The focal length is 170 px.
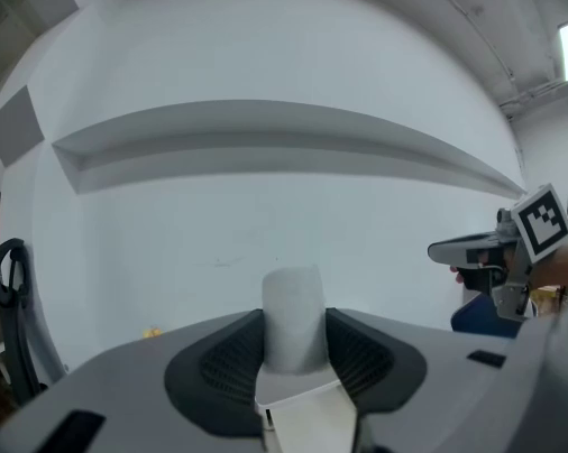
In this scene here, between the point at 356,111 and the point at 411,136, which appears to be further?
the point at 411,136

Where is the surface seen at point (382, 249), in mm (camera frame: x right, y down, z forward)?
(405, 95, 635)

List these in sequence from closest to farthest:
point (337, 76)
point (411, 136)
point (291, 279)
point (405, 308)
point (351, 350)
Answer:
1. point (351, 350)
2. point (291, 279)
3. point (337, 76)
4. point (411, 136)
5. point (405, 308)

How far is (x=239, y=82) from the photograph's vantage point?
15.04 inches

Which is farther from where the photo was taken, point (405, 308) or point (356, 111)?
point (405, 308)

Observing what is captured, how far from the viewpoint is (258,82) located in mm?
393

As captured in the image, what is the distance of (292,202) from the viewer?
1.865ft

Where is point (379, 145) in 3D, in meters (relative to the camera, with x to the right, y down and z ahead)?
(0.438, -0.377, 0.672)

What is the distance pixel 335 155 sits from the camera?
2.022 ft

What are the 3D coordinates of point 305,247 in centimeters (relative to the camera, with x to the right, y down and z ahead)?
(7.4, 7.1, 56.8)

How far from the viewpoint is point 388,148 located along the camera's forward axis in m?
0.68

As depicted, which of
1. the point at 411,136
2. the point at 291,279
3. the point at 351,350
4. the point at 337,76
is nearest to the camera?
the point at 351,350

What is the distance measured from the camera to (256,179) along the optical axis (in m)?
0.55

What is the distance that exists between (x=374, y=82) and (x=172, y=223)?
0.88 m

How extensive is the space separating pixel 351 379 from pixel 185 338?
0.09 metres

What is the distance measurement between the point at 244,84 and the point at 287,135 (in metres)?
0.24

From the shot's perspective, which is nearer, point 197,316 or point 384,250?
point 197,316

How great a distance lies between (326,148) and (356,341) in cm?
65.9

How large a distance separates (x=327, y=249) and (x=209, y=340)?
550 millimetres

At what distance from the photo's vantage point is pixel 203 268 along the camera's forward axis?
496 mm

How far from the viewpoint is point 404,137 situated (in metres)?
0.59

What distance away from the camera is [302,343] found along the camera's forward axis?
0.10 meters

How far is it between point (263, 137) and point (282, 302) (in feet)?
1.94
